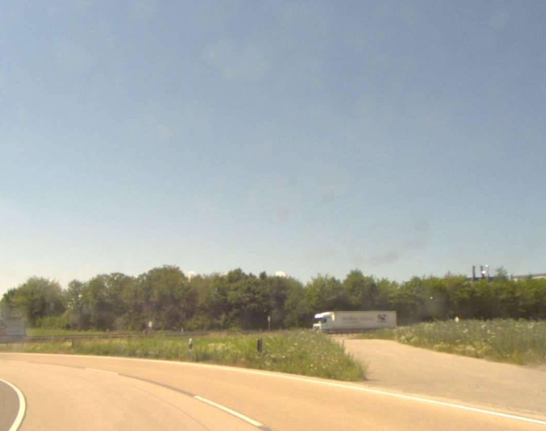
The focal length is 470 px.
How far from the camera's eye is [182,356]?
22.4m

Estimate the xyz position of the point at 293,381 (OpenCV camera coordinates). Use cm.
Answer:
(65, 501, 1418)

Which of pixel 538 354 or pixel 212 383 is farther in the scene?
pixel 538 354

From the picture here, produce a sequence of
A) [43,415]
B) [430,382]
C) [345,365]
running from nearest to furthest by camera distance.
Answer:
[43,415] → [430,382] → [345,365]

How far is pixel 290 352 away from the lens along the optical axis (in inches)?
791

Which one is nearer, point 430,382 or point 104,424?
point 104,424

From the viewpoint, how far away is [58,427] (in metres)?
7.68

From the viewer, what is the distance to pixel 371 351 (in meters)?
29.4

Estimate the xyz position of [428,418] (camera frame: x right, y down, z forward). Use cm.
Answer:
(269, 354, 834)

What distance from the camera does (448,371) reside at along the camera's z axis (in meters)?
16.5

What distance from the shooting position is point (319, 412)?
9.10 m

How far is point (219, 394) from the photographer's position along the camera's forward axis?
11.7 m

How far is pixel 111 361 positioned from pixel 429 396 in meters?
17.7

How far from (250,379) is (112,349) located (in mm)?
16386

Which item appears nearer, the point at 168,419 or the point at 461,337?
the point at 168,419

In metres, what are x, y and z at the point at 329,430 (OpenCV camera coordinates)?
(0.93, 3.46, 7.46)

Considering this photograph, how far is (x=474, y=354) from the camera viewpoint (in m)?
20.9

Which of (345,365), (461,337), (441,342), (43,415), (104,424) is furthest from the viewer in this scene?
(441,342)

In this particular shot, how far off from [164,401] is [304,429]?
15.0 feet

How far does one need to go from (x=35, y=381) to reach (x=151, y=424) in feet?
35.6

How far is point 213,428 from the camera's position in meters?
7.63

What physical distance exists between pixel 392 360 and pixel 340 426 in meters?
14.9

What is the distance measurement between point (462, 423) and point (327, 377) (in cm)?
572
